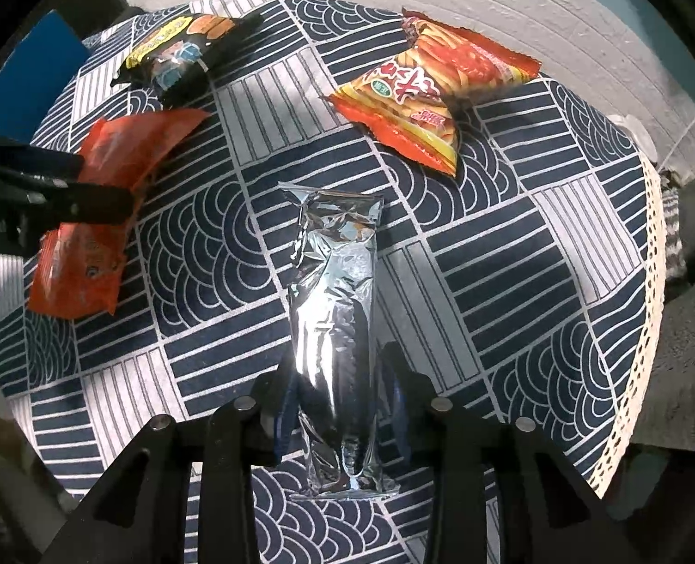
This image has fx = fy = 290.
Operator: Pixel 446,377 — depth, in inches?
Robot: Approximately 4.9 in
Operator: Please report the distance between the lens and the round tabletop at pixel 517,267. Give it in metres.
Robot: Approximately 0.128 m
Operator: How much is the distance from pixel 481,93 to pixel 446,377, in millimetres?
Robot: Approximately 136 mm
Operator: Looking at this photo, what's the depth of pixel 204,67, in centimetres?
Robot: Approximately 12.5 cm
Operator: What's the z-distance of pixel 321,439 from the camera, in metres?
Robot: Approximately 0.092 m
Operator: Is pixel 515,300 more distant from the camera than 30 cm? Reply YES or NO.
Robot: NO
